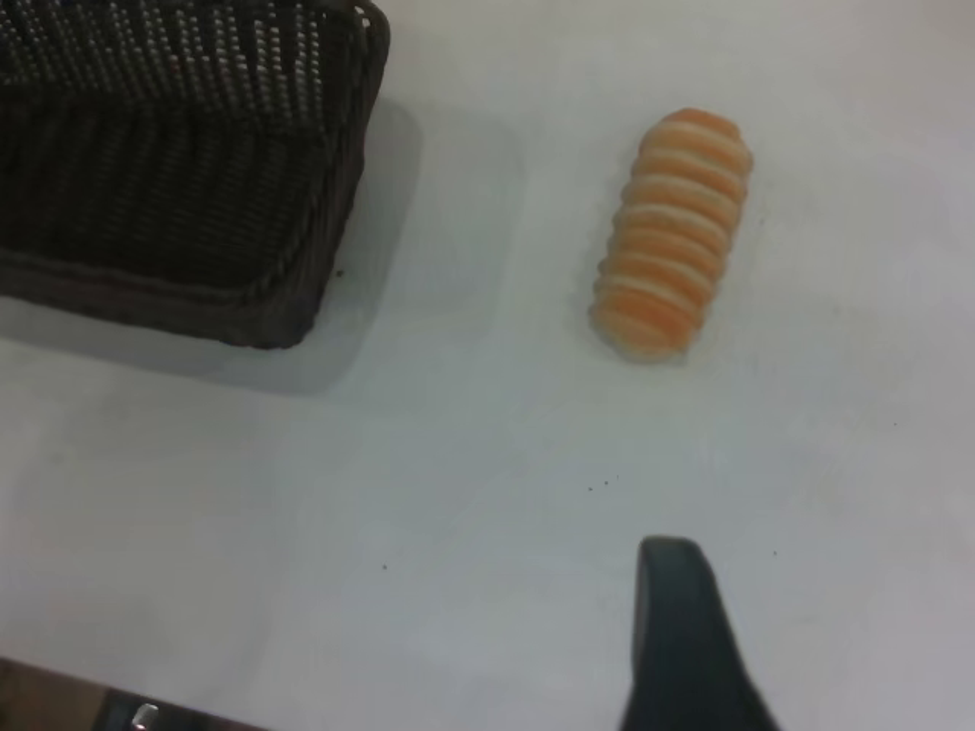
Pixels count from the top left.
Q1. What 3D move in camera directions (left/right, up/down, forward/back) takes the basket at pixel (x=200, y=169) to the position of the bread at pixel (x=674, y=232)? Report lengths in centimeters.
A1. right by 27.0 cm, down by 5.1 cm, back by 8.6 cm

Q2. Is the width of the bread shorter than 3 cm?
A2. no

